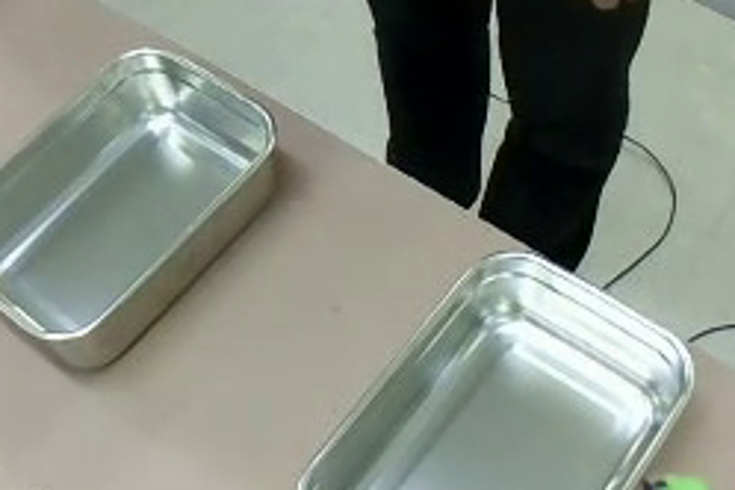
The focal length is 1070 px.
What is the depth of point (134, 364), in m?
0.589
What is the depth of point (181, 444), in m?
0.558
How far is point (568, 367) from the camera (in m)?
0.552
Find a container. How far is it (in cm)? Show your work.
Pixel: (107, 214)
Edge pixels: (5, 314), (231, 89)
Size in the image = sqrt((231 - 5)^2 + (314 - 89)^2) = 319 px
True size ≈ 19.0 cm
Depth = focal length * true size / size in the image = 1070 * 19.0 / 319 = 63.7 cm
